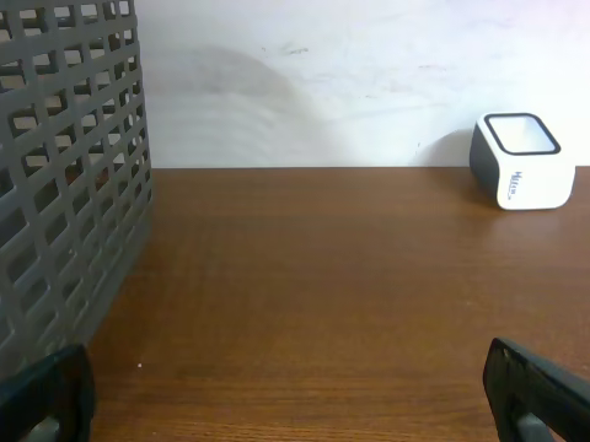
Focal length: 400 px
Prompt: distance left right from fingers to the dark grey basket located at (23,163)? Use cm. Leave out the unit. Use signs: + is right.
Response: -14.6

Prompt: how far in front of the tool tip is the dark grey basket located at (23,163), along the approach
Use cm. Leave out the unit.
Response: 13.7

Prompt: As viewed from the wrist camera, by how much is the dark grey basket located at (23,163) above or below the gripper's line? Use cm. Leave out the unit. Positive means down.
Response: -0.5

